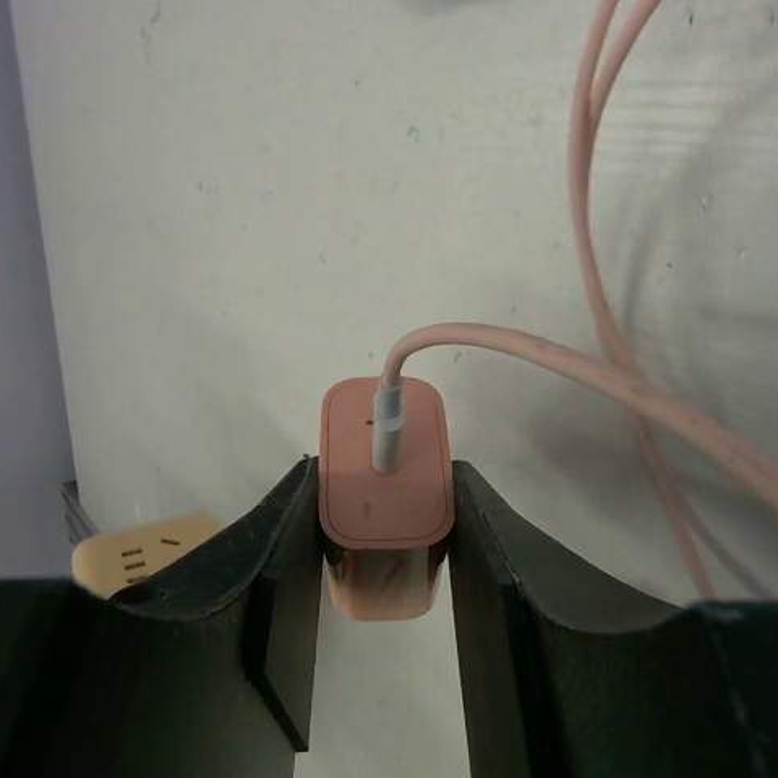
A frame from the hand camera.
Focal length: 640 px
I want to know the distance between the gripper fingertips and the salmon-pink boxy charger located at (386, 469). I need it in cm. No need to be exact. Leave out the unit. 2
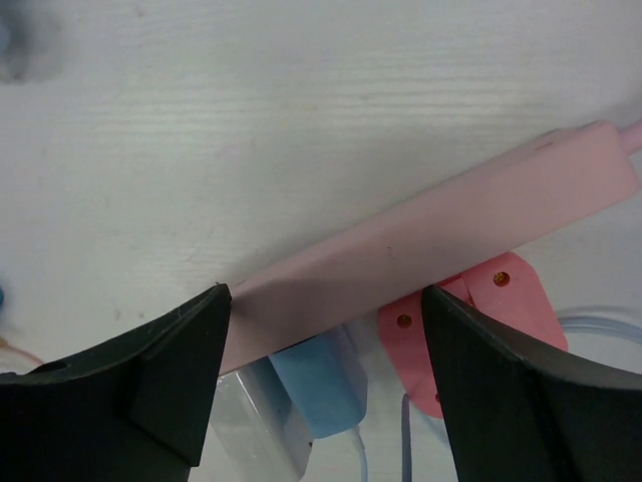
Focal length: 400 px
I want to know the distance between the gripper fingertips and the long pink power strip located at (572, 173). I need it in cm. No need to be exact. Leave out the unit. 9
